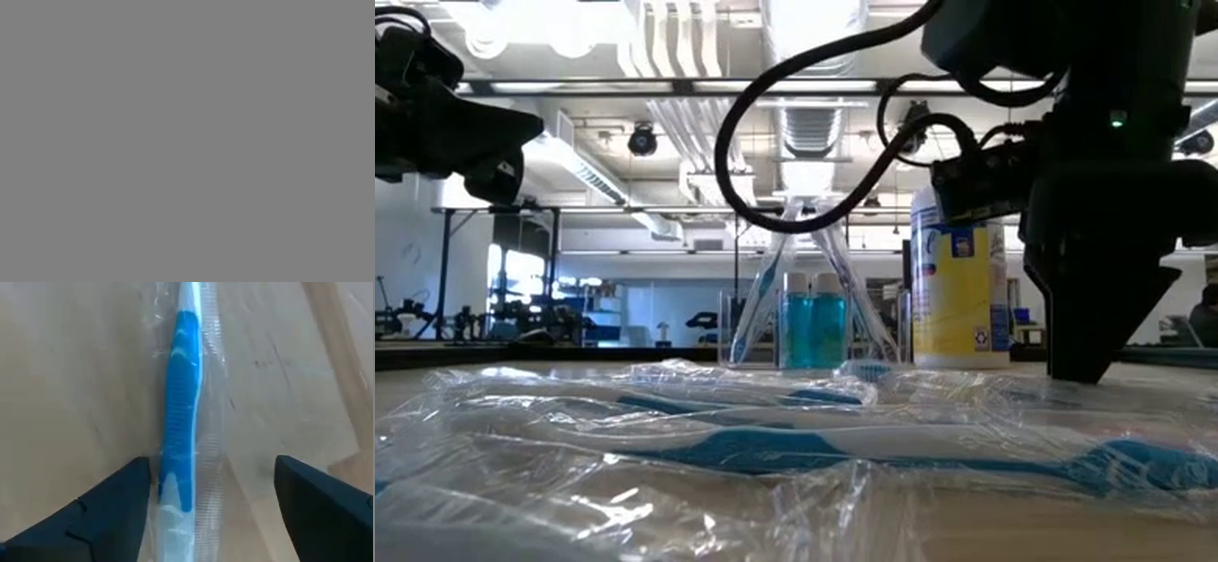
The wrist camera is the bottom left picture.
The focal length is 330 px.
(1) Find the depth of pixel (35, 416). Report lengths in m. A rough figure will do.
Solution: 0.10 m
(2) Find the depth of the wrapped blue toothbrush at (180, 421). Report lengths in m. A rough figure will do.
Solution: 0.10 m
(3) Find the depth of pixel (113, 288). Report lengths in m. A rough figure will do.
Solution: 0.09 m
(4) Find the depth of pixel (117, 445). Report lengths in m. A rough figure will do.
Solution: 0.10 m
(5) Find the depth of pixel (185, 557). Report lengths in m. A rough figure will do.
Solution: 0.11 m
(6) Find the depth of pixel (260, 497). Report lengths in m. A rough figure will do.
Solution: 0.11 m
